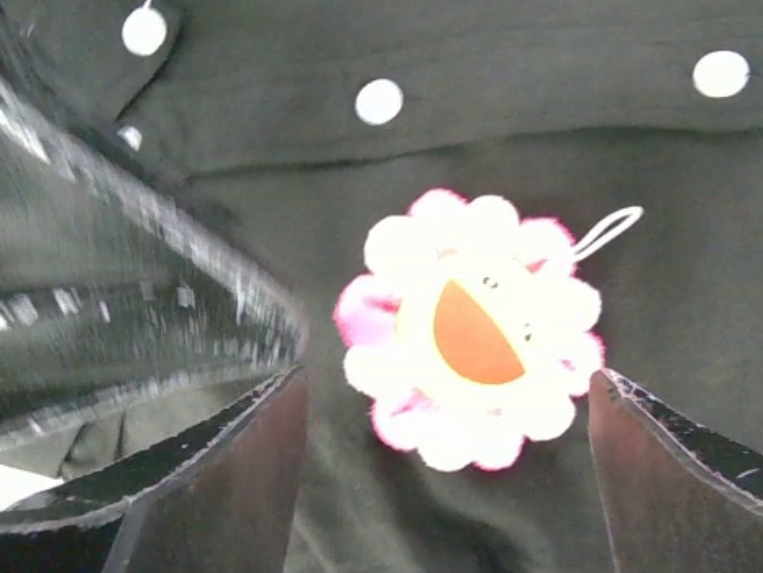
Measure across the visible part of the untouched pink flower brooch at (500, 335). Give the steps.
True size ≈ 6.9 cm
Endpoints: (334, 321), (601, 344)
Size in the image = √((601 - 334)² + (344 - 321)²) = 268 px
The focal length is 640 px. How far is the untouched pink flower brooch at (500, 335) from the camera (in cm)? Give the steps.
Depth = focal length × true size / size in the image = 640 × 6.9 / 268 = 16.5 cm
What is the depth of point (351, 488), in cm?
17.7
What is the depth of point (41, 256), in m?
0.109
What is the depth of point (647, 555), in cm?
10.5
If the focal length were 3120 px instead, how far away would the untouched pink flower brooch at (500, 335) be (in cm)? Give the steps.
Depth = focal length × true size / size in the image = 3120 × 6.9 / 268 = 80.3 cm
